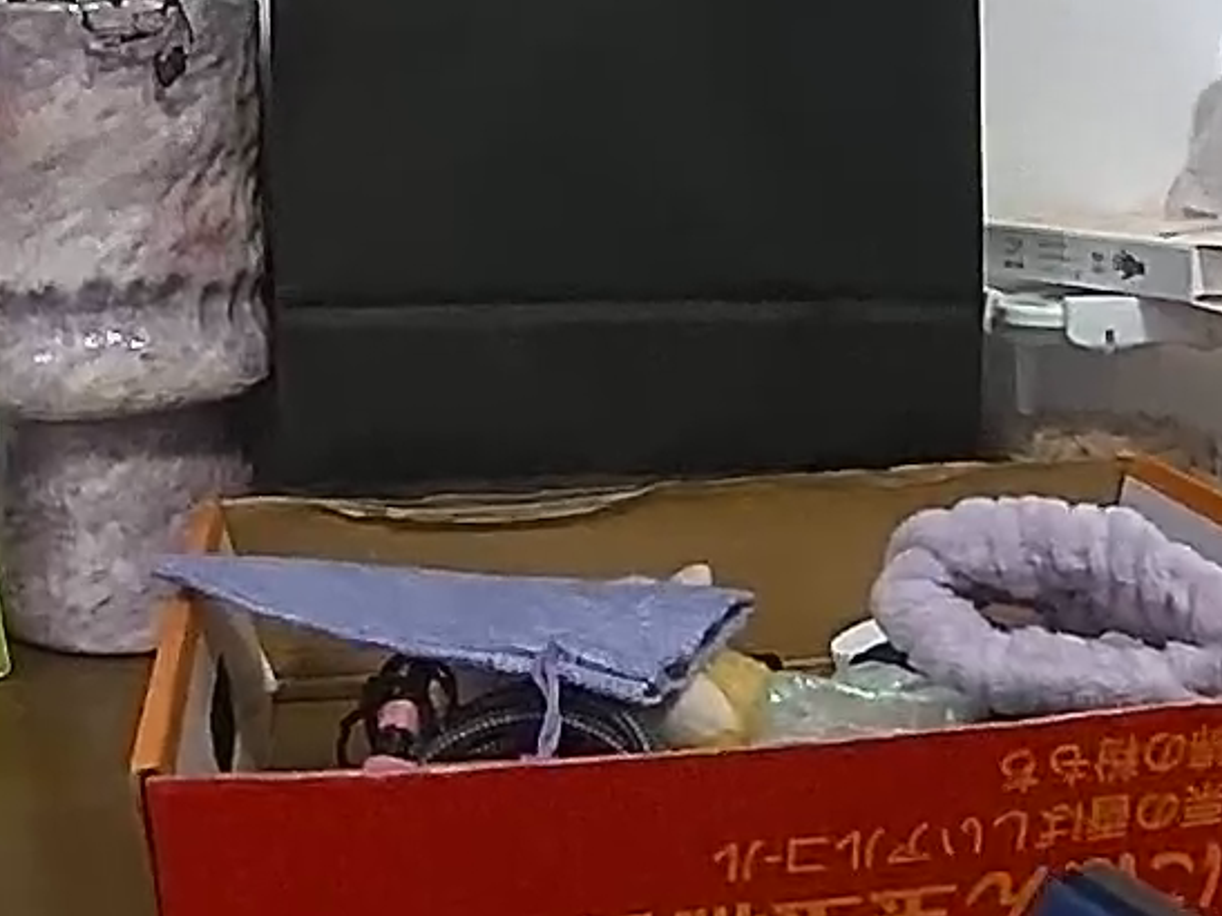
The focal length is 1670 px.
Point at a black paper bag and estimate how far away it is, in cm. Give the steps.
Pixel: (626, 123)
Edges: (262, 122), (981, 109)
Apparent span = sqrt((981 - 262)^2 + (122 - 109)^2) = 719 px
True span: about 25.6 cm
Depth = focal length * true span / apparent span = 1670 * 25.6 / 719 = 59.5 cm
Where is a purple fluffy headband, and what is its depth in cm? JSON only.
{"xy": [1051, 604], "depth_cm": 40.4}
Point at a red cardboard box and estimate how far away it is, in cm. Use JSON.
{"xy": [738, 905], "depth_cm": 34.7}
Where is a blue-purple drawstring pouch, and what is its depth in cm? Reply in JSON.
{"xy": [470, 615], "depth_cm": 43.0}
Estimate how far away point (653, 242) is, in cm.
58.8
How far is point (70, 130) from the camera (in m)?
0.56
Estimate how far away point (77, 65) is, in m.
0.55
